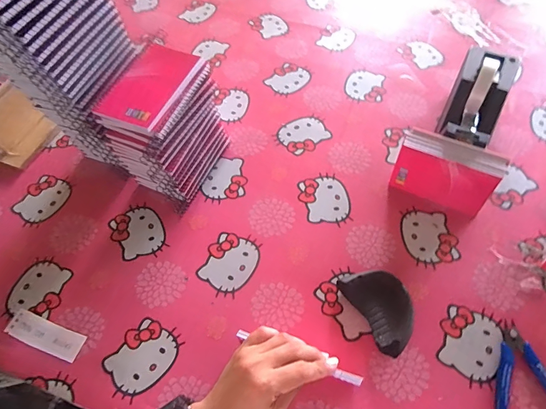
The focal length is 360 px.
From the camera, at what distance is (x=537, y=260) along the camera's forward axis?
1.496ft

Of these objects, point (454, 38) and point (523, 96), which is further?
point (454, 38)

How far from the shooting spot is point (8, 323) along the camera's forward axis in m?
0.479

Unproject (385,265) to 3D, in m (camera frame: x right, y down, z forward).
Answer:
(0.153, 0.083, 0.474)

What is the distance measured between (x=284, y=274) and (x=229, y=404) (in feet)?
0.634

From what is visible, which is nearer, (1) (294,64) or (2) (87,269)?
(2) (87,269)

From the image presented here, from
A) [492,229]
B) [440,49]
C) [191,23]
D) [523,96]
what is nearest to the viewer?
[492,229]

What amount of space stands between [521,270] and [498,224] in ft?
0.229

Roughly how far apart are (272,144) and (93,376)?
404 mm

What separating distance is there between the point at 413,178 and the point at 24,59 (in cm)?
48.9

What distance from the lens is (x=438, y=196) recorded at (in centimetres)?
50.1

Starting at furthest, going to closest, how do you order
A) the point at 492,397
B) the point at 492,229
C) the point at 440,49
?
the point at 440,49 → the point at 492,229 → the point at 492,397

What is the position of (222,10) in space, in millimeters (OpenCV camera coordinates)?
(-111, -434, 806)

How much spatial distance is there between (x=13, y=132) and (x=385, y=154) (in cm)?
60.8

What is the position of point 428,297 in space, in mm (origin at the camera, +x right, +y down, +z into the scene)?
(199, 118, 445)

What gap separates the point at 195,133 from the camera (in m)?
0.513

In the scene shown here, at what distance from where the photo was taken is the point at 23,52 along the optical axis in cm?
38.1

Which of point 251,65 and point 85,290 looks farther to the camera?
point 251,65

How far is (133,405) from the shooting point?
16.48 inches

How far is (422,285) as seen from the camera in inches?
17.85

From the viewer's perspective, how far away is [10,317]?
19.01 inches

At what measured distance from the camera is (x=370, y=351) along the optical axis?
0.422 meters

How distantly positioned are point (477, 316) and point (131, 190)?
0.517m
